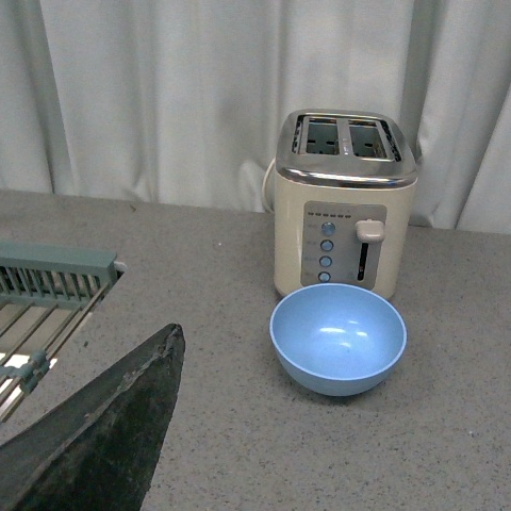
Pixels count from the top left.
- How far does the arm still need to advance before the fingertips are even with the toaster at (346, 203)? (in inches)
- 12.5 in
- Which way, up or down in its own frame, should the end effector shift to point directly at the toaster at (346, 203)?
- down
